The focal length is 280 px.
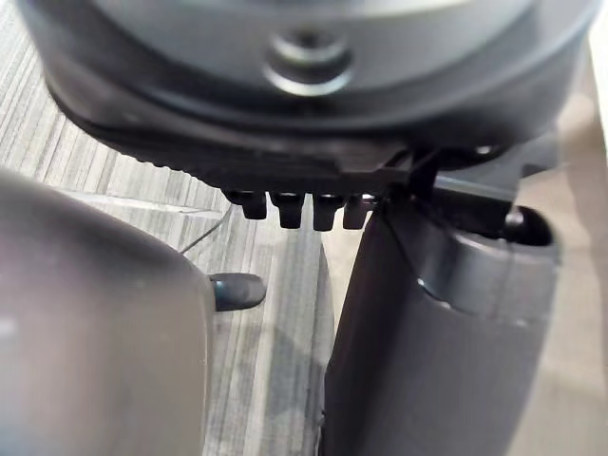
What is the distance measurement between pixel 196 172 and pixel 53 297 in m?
0.06

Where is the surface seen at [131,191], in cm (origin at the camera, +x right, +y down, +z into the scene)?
(-37.4, -10.8, 57.8)

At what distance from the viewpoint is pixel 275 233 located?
607mm

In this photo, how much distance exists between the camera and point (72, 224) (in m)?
0.09

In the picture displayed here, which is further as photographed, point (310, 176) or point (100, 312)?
point (100, 312)

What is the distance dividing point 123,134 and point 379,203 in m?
0.06

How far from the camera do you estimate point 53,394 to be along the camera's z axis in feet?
0.23

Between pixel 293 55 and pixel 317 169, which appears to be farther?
pixel 317 169

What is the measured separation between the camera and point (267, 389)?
552 millimetres

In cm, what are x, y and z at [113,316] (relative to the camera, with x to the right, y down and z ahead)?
(-6.8, 2.4, 9.5)

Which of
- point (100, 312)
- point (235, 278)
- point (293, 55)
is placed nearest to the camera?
point (293, 55)

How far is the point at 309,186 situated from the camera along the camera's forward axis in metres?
0.08

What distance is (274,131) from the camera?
5.2cm

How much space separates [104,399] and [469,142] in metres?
0.11

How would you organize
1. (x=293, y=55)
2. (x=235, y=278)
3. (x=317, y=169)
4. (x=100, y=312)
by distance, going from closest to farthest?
(x=293, y=55)
(x=317, y=169)
(x=100, y=312)
(x=235, y=278)

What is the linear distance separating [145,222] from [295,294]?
33.2 centimetres

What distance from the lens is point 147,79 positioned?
1.81 inches

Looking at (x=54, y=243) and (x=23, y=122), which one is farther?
(x=23, y=122)

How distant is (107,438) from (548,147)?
163mm

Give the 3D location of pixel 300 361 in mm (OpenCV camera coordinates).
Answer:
(-31, 236, 575)

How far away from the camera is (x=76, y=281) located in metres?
0.09

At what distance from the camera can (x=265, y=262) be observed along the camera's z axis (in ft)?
1.95
